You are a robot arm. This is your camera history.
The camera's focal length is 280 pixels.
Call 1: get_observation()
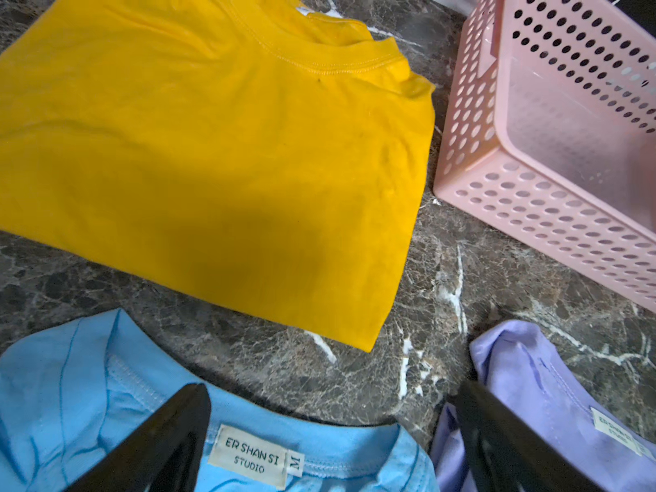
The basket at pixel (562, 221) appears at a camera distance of 21.3 cm.
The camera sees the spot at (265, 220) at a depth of 18.2 cm.
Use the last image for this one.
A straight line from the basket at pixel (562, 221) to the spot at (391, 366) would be 17.1 cm long.
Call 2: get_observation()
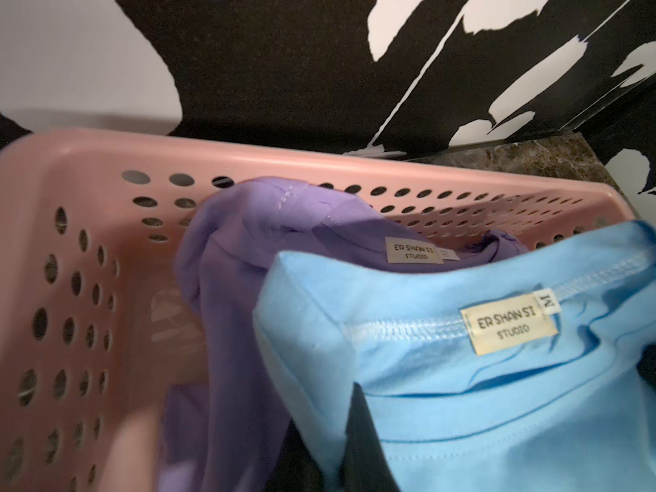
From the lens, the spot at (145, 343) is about 13.8 cm away.
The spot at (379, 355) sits 10.2 cm from the camera.
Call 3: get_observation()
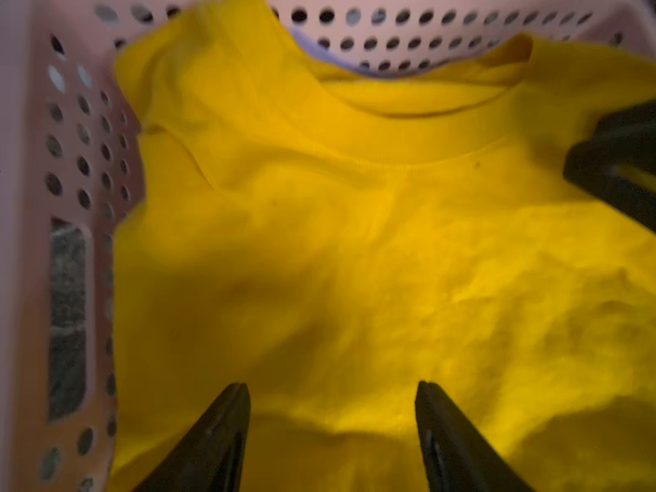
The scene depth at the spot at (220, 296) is 12.3 cm.
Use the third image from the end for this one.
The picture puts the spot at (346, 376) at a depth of 18.7 cm.
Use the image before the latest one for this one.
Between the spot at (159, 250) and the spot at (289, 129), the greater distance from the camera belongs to the spot at (289, 129).
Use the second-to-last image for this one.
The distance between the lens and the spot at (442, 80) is 20.4 cm.
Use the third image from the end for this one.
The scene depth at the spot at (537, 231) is 23.7 cm.
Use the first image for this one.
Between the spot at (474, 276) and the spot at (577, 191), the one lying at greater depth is the spot at (474, 276).
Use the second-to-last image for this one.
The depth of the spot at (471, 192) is 16.3 cm.
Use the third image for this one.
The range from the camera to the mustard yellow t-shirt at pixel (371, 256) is 13.9 cm.
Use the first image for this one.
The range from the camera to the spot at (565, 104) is 33.1 cm.
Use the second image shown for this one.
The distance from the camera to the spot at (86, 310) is 10.1 cm.
